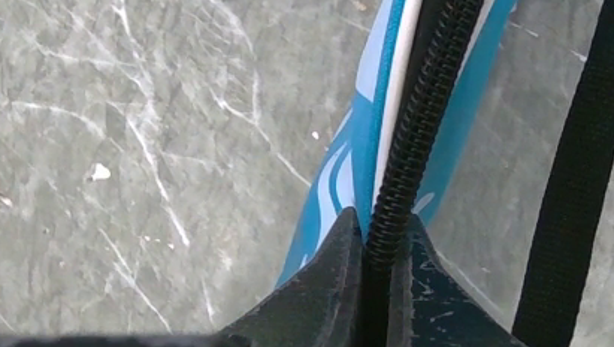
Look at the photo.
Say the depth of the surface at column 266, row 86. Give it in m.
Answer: It's 0.372 m away.
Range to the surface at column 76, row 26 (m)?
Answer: I'd say 0.406 m.
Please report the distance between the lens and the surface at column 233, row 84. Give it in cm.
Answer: Close to 37.9 cm.
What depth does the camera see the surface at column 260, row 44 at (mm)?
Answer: Roughly 371 mm from the viewpoint.
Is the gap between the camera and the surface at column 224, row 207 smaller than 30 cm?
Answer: no
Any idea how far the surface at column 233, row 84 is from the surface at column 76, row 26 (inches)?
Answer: Somewhere around 4.1 in.
